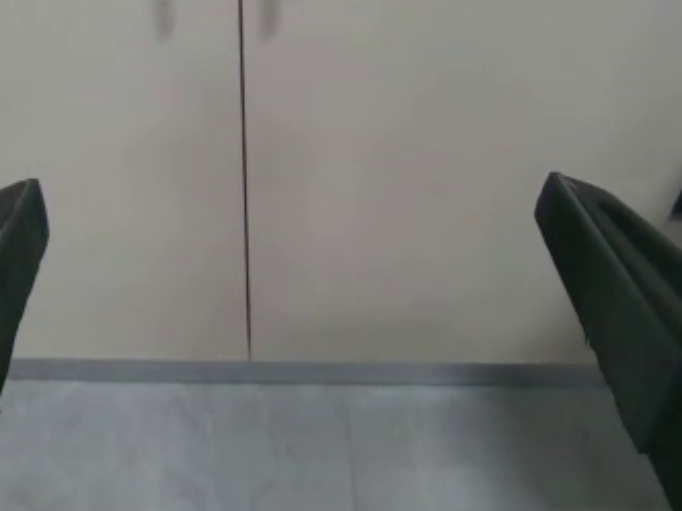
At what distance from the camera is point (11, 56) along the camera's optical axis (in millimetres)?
501

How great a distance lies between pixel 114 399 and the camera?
2.745 ft

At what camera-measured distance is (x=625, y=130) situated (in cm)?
60.5

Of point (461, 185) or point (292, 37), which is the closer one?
point (292, 37)

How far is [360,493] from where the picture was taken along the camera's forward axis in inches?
31.19

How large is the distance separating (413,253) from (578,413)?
0.372 meters

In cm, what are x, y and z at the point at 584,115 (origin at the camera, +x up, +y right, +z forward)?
(11.8, 20.0, 59.2)

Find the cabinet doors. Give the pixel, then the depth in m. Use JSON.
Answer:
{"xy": [249, 99], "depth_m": 0.551}

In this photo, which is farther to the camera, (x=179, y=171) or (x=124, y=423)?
(x=124, y=423)

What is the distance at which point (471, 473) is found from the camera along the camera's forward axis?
0.827 m

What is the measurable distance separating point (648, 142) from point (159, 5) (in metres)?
0.428

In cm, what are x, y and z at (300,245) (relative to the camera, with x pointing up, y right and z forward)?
(1.0, -4.2, 66.4)

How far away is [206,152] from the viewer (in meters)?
0.581

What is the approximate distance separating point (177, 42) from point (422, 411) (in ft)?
1.852

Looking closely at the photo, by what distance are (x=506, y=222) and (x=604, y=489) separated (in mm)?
374

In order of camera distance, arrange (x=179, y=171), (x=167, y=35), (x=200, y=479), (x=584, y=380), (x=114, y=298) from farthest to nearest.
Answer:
(x=584, y=380) → (x=200, y=479) → (x=114, y=298) → (x=179, y=171) → (x=167, y=35)

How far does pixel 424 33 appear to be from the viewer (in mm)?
527

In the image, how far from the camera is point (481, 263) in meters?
0.702
